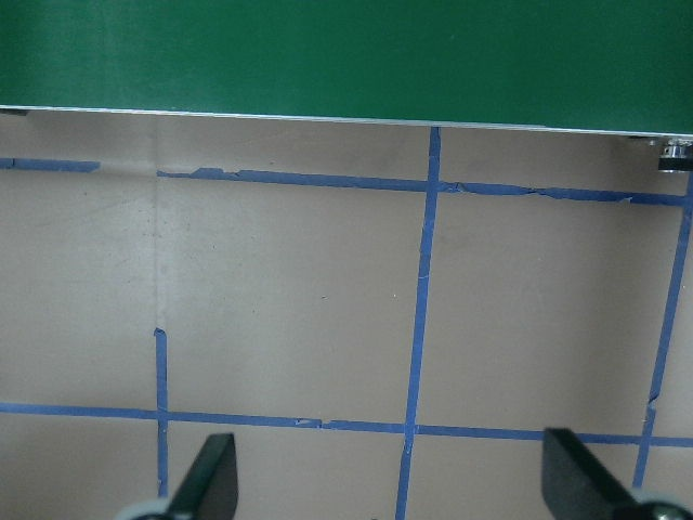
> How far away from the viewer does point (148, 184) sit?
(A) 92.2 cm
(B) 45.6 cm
(B)
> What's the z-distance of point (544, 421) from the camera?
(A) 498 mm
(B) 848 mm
(A)
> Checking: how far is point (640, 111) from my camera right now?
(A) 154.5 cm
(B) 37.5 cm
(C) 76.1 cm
(B)
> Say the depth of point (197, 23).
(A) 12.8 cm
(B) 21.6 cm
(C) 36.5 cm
(C)
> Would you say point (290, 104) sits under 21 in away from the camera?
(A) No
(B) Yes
(B)
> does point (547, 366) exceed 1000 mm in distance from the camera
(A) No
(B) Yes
(A)
